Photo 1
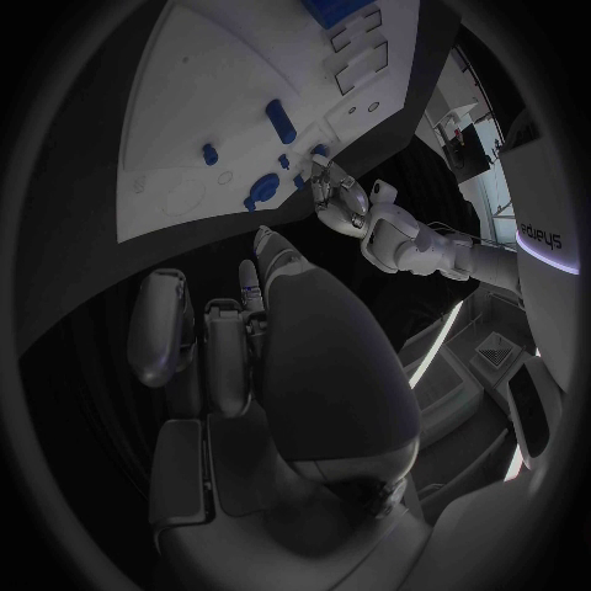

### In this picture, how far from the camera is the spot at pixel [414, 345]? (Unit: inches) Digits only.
81.1

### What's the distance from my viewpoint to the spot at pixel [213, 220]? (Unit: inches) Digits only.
11.6

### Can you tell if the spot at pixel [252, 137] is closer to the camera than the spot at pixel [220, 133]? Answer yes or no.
No

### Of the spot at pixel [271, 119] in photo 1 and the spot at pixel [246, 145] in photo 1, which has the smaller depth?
spot at pixel [271, 119] in photo 1

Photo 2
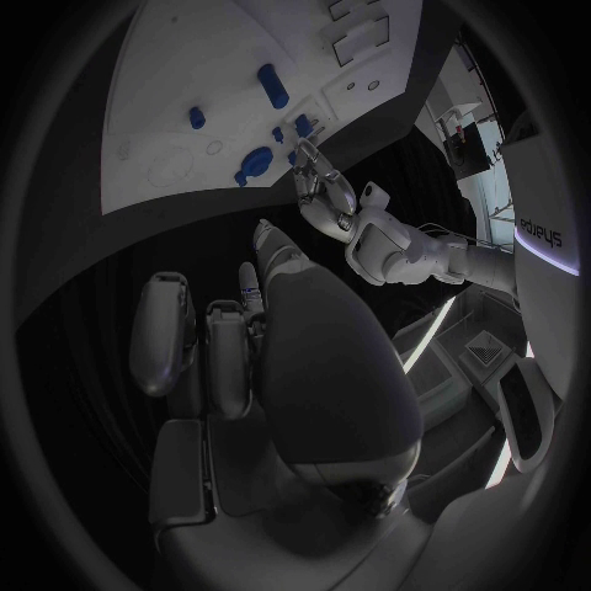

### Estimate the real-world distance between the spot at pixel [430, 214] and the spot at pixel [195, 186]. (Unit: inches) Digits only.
60.4

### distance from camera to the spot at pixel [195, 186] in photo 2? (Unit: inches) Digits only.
8.9

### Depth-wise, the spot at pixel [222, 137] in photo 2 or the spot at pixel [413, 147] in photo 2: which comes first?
spot at pixel [222, 137] in photo 2

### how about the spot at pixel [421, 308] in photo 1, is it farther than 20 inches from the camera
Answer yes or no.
Yes

